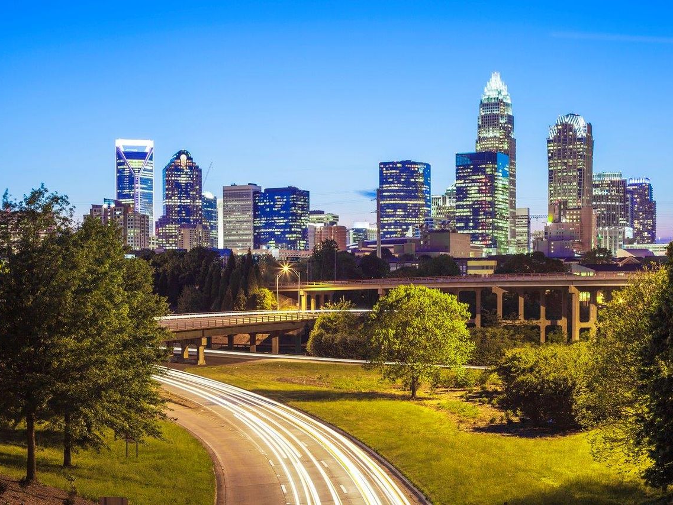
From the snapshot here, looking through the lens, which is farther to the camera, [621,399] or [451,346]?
[451,346]

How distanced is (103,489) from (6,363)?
8641 mm

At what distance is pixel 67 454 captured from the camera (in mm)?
40994

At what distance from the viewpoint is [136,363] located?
4207cm

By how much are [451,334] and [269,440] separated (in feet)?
81.3

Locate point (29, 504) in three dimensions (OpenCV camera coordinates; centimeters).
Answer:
(-1155, 950, 3028)

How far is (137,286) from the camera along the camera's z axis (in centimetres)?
4623

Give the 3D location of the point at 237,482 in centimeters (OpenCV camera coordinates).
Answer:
(-529, 1226, 4274)

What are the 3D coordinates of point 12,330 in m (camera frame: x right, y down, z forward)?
(-13.37, 3.23, 33.21)

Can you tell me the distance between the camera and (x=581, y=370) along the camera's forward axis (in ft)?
183

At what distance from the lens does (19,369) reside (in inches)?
1316

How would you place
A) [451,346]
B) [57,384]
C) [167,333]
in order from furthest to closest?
1. [451,346]
2. [167,333]
3. [57,384]

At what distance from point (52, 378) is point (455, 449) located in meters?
27.1

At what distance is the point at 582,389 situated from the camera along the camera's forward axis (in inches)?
1862

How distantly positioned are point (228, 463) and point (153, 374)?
7114mm

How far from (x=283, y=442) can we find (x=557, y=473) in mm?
17776

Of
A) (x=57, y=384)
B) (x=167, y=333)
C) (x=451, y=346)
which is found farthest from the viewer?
(x=451, y=346)

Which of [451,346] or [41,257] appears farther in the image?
[451,346]

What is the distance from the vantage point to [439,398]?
73.1m

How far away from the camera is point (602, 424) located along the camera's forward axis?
131 ft

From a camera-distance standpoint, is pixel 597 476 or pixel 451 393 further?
pixel 451 393

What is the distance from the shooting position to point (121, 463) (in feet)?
146

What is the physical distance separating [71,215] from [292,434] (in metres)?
24.2
